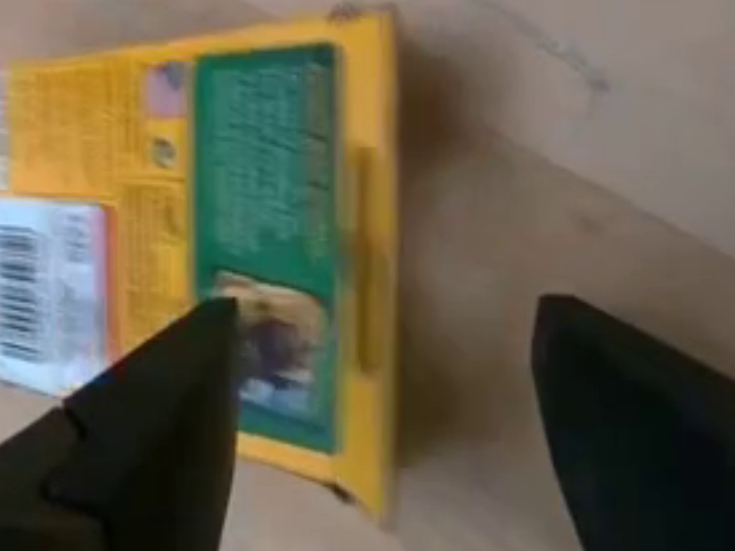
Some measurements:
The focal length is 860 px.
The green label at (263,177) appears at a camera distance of 5in.
